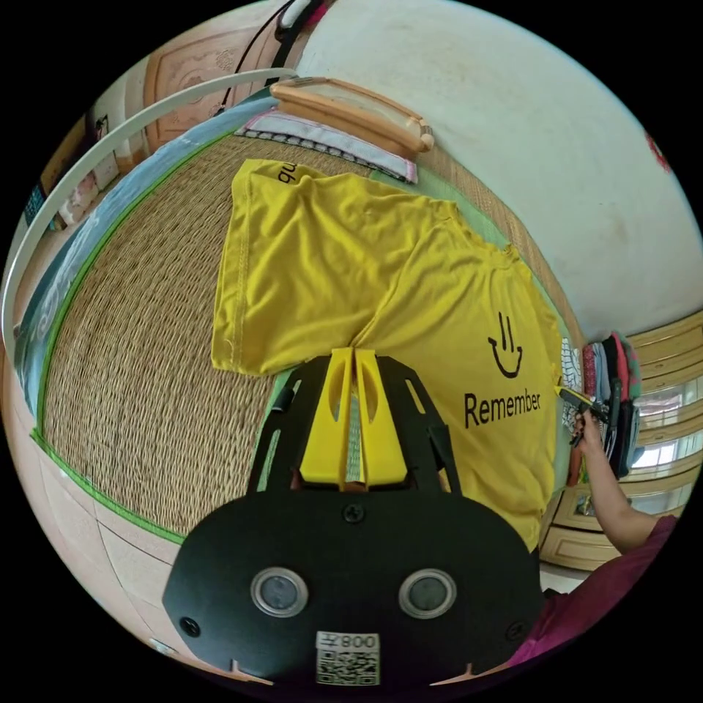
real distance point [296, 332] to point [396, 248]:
300 mm
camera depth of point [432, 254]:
487 mm
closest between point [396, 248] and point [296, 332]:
Point [296, 332]
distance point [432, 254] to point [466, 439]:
489 mm
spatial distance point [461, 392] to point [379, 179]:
680 mm
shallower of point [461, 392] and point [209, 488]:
Point [209, 488]
